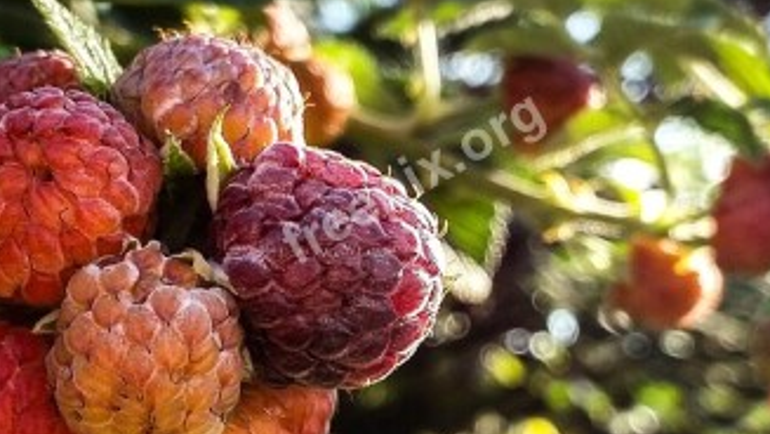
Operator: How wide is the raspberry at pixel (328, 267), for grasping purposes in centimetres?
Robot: 1.7 cm.
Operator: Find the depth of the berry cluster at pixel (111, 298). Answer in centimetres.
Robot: 14.4 cm.
